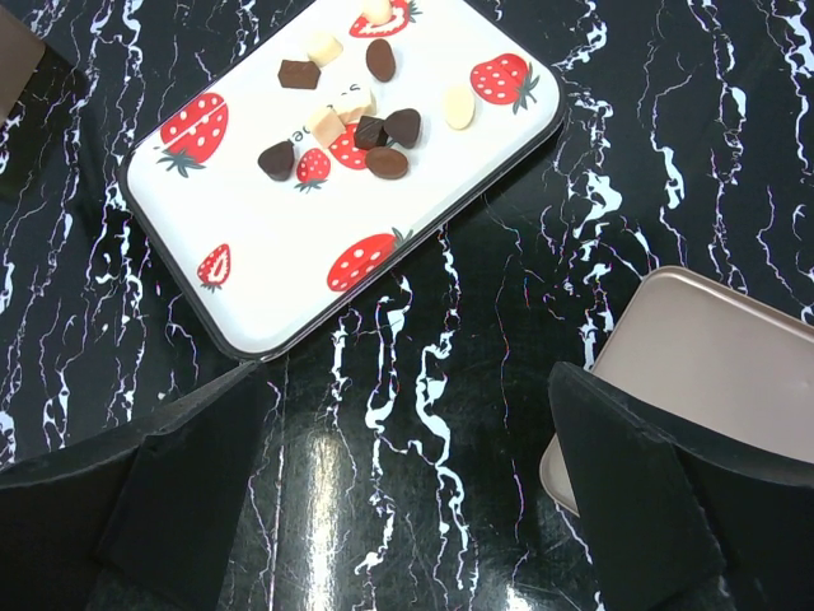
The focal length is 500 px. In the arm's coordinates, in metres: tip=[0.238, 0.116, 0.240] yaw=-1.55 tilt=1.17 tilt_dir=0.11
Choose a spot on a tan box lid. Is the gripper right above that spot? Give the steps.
Tan box lid: at (712, 369)
Going straight down, the gripper lands at: (477, 425)
Gap right in the image ~ 0.163 m
Gap up in the image ~ 0.034 m
Image right, in the arm's axes = (cos(yaw), sin(yaw)) = (cos(-1.55), sin(-1.55)) = (0.021, -1.000)
Image up, in the arm's axes = (-sin(yaw), cos(yaw)) = (1.000, 0.021)
Move = gap right * image right + gap up * image up = 0.163 * (0.021, -1.000) + 0.034 * (1.000, 0.021) = (0.037, -0.162) m
Goal = tip + move = (0.238, 0.116) + (0.037, -0.162) = (0.275, -0.046) m
Distance to move = sqrt(0.037**2 + (-0.162)**2) = 0.166 m
Lined up (within 0.02 m)? 0.166 >= 0.02, so no
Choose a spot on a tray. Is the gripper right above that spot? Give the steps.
Tray: at (256, 287)
Going straight down, the gripper lands at: (477, 425)
Gap right in the image ~ -0.180 m
Gap up in the image ~ 0.117 m
Image right, in the arm's axes = (cos(yaw), sin(yaw)) = (cos(-1.55), sin(-1.55)) = (0.021, -1.000)
Image up, in the arm's axes = (-sin(yaw), cos(yaw)) = (1.000, 0.021)
Move = gap right * image right + gap up * image up = -0.180 * (0.021, -1.000) + 0.117 * (1.000, 0.021) = (0.113, 0.182) m
Goal = tip + move = (0.238, 0.116) + (0.113, 0.182) = (0.351, 0.298) m
Distance to move = sqrt(0.113**2 + 0.182**2) = 0.214 m
Lined up (within 0.02 m)? 0.214 >= 0.02, so no
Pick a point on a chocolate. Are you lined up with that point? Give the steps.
Chocolate: at (369, 130)
Going straight down, the gripper lands at: (477, 425)
Gap right in the image ~ -0.078 m
Gap up in the image ~ 0.244 m
Image right, in the arm's axes = (cos(yaw), sin(yaw)) = (cos(-1.55), sin(-1.55)) = (0.021, -1.000)
Image up, in the arm's axes = (-sin(yaw), cos(yaw)) = (1.000, 0.021)
Move = gap right * image right + gap up * image up = -0.078 * (0.021, -1.000) + 0.244 * (1.000, 0.021) = (0.242, 0.083) m
Goal = tip + move = (0.238, 0.116) + (0.242, 0.083) = (0.480, 0.199) m
Distance to move = sqrt(0.242**2 + 0.083**2) = 0.256 m
Lined up (within 0.02 m)? 0.256 >= 0.02, so no
